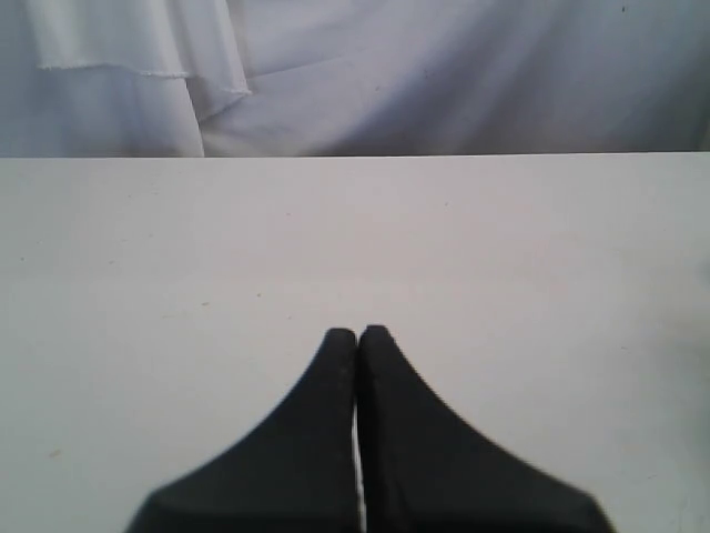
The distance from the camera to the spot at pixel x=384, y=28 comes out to 807 millimetres.
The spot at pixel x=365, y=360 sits 99 millimetres from the camera.
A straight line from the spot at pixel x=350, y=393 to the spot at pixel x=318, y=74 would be 814 millimetres long.
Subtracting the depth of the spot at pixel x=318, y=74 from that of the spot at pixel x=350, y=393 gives -761 millimetres.
